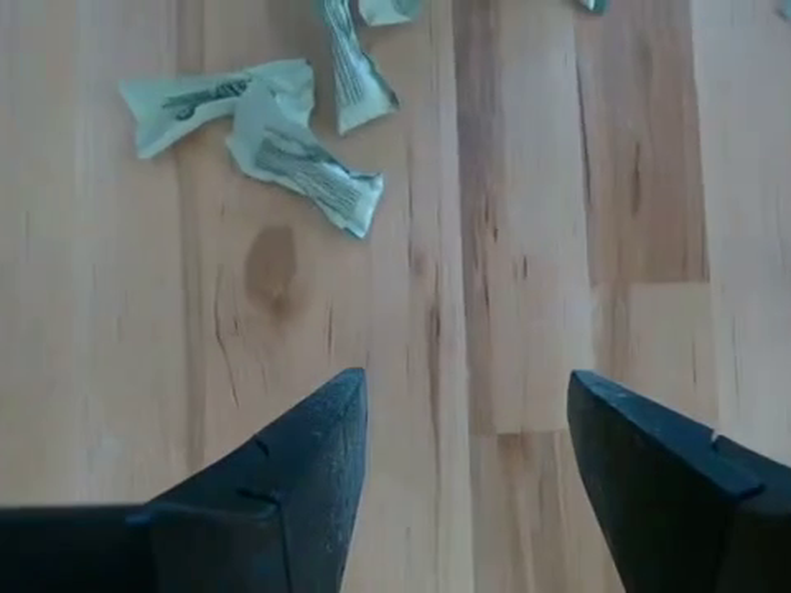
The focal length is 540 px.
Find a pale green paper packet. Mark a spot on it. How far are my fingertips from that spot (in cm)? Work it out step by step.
Where the fingertips would meet: pixel (476, 389), depth ≈ 10.9 cm
Pale green paper packet: pixel (280, 155), depth ≈ 18.2 cm
Forward = object depth − fingertip depth = 18.2 − 10.9 = 7.3 cm
Right of the fingertips ≈ -5.9 cm
Down from the fingertips ≈ -6.7 cm
Straight-line distance = √(forward² + right² + down²) = √(7.3² + (-5.9)² + (-6.7)²) = 11.5 cm
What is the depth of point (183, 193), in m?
0.185
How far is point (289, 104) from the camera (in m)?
0.183
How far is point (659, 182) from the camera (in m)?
0.191
